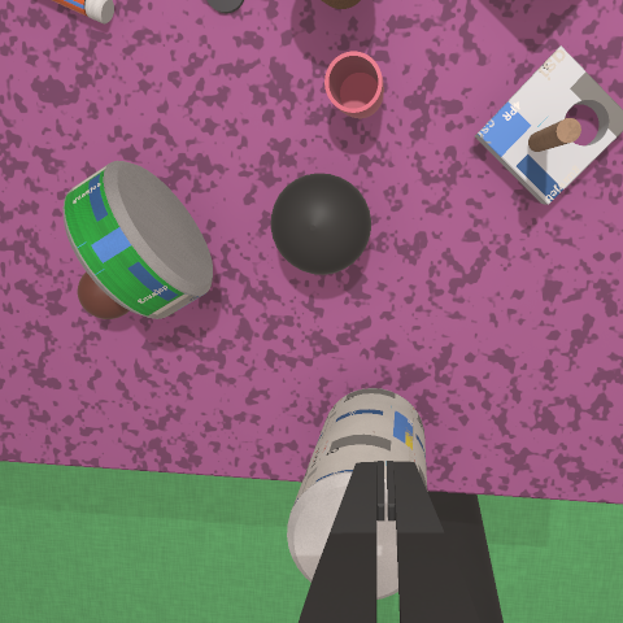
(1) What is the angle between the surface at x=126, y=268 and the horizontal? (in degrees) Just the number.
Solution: 18
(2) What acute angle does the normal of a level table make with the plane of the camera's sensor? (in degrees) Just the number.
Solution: 74
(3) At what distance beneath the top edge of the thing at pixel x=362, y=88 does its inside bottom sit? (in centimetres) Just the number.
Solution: 3.7
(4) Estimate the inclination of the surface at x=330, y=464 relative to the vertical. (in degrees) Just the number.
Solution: 0
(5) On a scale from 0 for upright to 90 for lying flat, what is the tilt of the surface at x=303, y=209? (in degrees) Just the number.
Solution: 67
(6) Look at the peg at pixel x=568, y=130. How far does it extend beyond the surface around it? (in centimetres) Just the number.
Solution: 6.6
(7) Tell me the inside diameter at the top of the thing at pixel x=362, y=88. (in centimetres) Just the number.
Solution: 2.6
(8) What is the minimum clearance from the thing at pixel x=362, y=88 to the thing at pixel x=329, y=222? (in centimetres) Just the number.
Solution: 3.3
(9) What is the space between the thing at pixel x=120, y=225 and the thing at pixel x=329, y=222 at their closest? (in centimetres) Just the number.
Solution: 4.3
